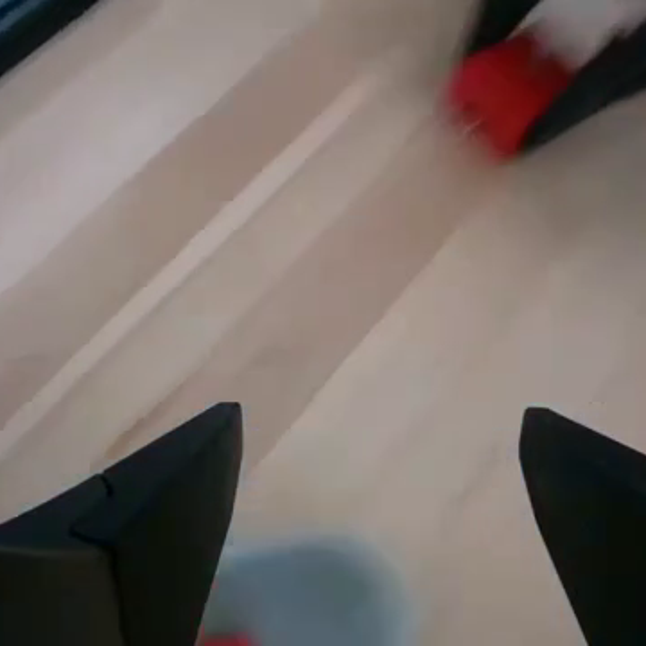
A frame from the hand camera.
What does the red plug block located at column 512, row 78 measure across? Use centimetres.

Roughly 5.0 centimetres.

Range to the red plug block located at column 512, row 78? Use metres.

Estimated at 0.278 metres.

